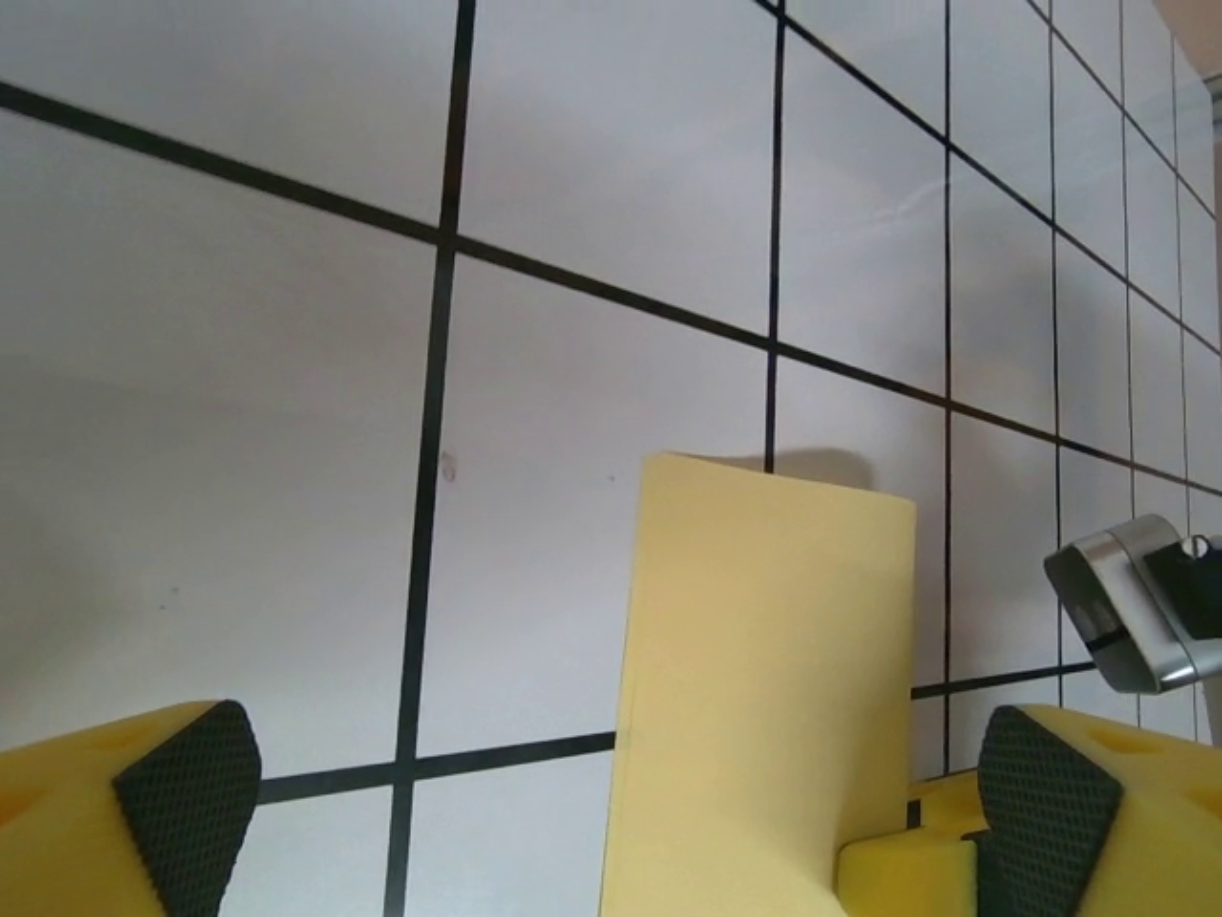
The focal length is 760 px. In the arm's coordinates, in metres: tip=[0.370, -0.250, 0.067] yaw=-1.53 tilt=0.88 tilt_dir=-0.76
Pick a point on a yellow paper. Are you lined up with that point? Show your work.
Yellow paper: pixel (760, 746)
Spot straight below the gripper: (408, 676)
Gap right in the picture ≈ 0.096 m
Gap up in the picture ≈ -0.028 m
Picture right, in the arm's axes = (cos(yaw), sin(yaw)) = (cos(-1.53), sin(-1.53)) = (0.041, -0.999)
Picture up, in the arm's axes = (-sin(yaw), cos(yaw)) = (0.999, 0.041)
Move = gap right × picture right + gap up × picture up = 0.096 × (0.041, -0.999) + (-0.028) × (0.999, 0.041) = (-0.024, -0.097) m
Target = tip + move = (0.370, -0.250) + (-0.024, -0.097) = (0.346, -0.347) m
Distance to move = √((-0.024)² + (-0.097)²) = 0.100 m
Lined up (within 0.02 m)? 0.100 ≥ 0.02, so no
